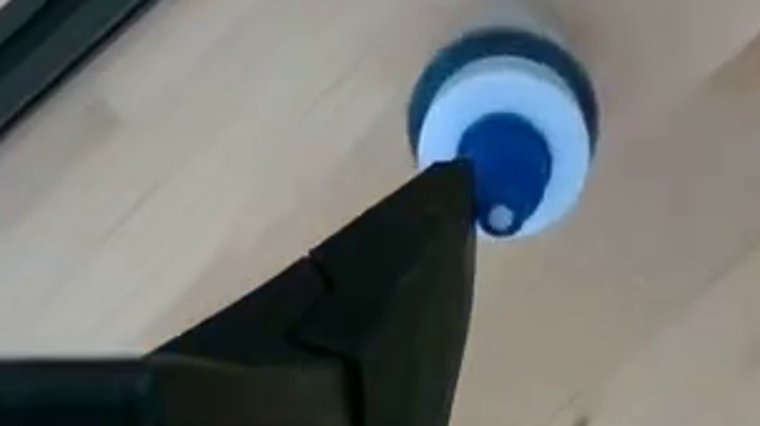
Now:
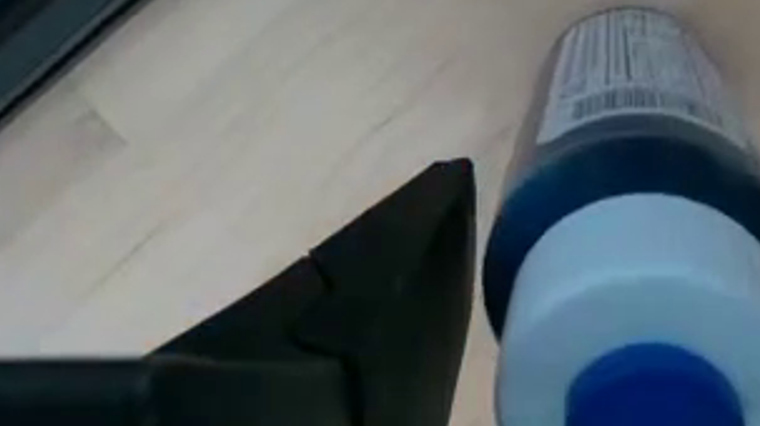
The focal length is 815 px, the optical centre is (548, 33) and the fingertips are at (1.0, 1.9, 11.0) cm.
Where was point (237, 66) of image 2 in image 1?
[213, 56]
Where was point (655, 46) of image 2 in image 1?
[522, 21]
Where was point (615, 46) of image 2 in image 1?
[493, 24]
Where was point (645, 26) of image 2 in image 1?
[513, 8]
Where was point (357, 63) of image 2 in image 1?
[305, 47]
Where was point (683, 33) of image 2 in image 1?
[540, 11]
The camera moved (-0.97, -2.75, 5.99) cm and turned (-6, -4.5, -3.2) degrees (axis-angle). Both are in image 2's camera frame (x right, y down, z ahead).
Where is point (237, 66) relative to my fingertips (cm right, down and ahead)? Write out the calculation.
Match in image 1: (213, 56)
Lens distortion: small
Without the rotation = (213, 56) rotated by (6, 4.5, 3.2) degrees = (286, -45)
Disparity in y = -45 - 66 = -111 px
Pixels from centre = -45 - 33 = -78 px
Depth = (focal length * move down - pixels from centre * move ahead) / disparity = (815 * (-2.75) - (-78) * 5.99) / (-111) = (-2241.25 - (-467.22)) / (-111) = -1774.03 / (-111) = 16.0 cm
Right of the camera = (x - centre x) * depth / focal length = (237 - 548) * 16.0 / 815 = -6.1 cm
Down from the camera = (y - centre y) * depth / focal length = (66 - 33) * 16.0 / 815 = 0.6 cm
Offset = (right, down, depth) - fingertips = (-6.1, 0.6, 16.0) - (1.0, 1.9, 11.0) = (-7.1, -1.3, 5.0) cm
Between the fingers? no
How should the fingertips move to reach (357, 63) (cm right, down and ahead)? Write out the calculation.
Match in image 1: (305, 47)
Lens distortion: small
Without the rotation = (305, 47) rotated by (6, 4.5, 3.2) degrees = (374, -50)
Disparity in y = -50 - 63 = -113 px
Pixels from centre = -50 - 33 = -83 px
Depth = (focal length * move down - pixels from centre * move ahead) / disparity = (815 * (-2.75) - (-83) * 5.99) / (-113) = (-2241.25 - (-497.17)) / (-113) = -1744.08 / (-113) = 15.4 cm
Right of the camera = (x - centre x) * depth / focal length = (357 - 548) * 15.4 / 815 = -3.6 cm
Down from the camera = (y - centre y) * depth / focal length = (63 - 33) * 15.4 / 815 = 0.6 cm
Offset = (right, down, depth) - fingertips = (-3.6, 0.6, 15.4) - (1.0, 1.9, 11.0) = (-4.6, -1.3, 4.4) cm
Between the fingers? no
